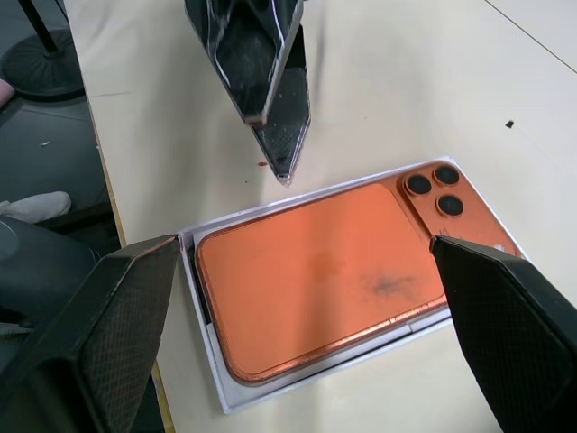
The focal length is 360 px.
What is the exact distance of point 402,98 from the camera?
0.284 meters

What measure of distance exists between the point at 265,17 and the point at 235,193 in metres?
0.150

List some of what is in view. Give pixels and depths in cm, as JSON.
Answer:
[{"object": "box", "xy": [222, 391], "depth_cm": 16.5}, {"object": "phone", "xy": [325, 271], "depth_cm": 19.1}]

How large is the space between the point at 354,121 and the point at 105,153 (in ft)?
0.589

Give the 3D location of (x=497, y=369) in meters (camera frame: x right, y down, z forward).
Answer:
(0.043, 0.031, 0.071)

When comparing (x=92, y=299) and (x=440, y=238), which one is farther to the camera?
(x=440, y=238)

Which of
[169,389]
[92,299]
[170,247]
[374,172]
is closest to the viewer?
[92,299]

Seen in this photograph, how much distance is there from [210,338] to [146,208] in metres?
0.094

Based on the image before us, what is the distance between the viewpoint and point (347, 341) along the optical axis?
0.566ft

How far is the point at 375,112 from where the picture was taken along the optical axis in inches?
10.82

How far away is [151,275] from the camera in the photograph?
0.079 m

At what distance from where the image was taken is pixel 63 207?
0.889 meters

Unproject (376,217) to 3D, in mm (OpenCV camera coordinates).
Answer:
(55, 2, 215)

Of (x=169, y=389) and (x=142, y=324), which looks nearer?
(x=142, y=324)

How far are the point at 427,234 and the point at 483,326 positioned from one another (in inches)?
5.48

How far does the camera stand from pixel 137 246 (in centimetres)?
8.5

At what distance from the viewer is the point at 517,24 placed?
0.349 m

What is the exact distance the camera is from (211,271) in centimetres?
19.4
